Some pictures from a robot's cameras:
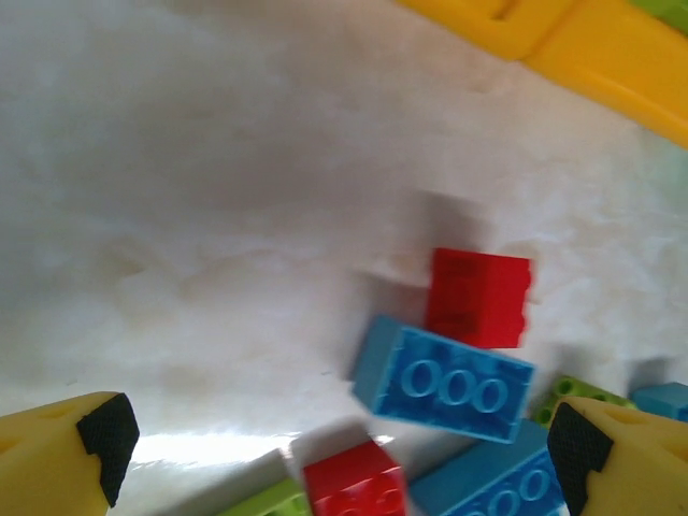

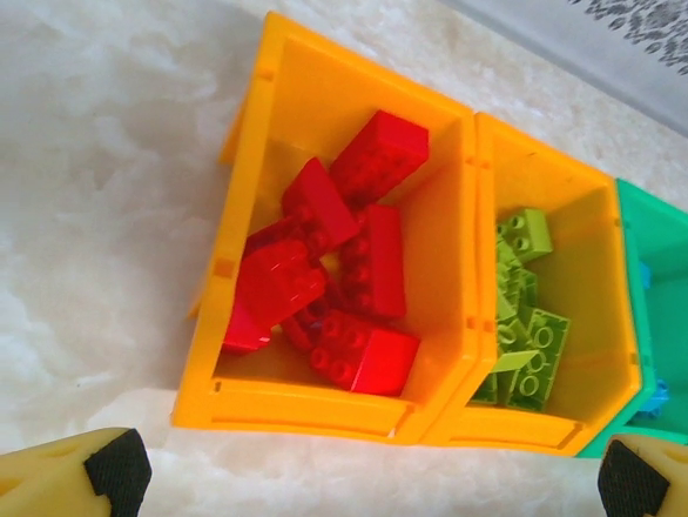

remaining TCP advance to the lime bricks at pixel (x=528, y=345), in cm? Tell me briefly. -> Around 16.1 cm forward.
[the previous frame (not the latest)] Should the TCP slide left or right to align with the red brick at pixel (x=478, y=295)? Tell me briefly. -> Right, no doubt.
